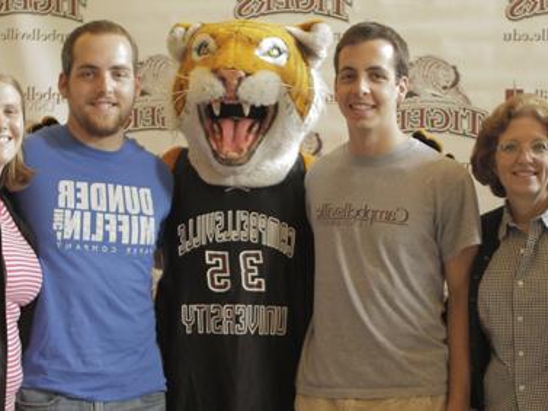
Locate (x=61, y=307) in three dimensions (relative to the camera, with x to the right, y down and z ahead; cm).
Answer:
(-52, 25, 221)

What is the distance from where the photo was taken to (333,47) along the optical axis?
11.8 ft

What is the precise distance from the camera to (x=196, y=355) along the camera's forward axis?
7.81 feet

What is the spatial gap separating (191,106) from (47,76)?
1.35m

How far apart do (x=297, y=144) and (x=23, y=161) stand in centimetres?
73

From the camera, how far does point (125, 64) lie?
2.36 meters

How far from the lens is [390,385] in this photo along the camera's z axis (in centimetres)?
220

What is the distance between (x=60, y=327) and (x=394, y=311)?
83 cm

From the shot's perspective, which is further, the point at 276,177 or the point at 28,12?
the point at 28,12

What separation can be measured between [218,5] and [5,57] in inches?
34.3

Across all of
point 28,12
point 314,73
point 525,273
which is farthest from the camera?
point 28,12

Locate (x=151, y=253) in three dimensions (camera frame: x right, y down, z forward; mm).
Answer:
(-322, 127, 2367)

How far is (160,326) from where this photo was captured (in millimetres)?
2492

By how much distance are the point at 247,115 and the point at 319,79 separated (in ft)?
0.93

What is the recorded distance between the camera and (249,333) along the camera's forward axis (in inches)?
92.5

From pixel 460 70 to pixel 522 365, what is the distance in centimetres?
181

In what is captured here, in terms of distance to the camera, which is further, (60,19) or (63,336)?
(60,19)

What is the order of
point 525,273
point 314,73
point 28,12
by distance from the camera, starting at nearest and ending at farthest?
1. point 525,273
2. point 314,73
3. point 28,12

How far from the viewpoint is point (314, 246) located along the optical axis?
7.87 feet

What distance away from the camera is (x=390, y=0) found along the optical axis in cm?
363

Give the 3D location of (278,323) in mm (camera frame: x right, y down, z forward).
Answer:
(12, 316, 2388)

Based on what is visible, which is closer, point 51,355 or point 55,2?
point 51,355

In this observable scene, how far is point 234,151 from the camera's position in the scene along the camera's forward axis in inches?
93.9
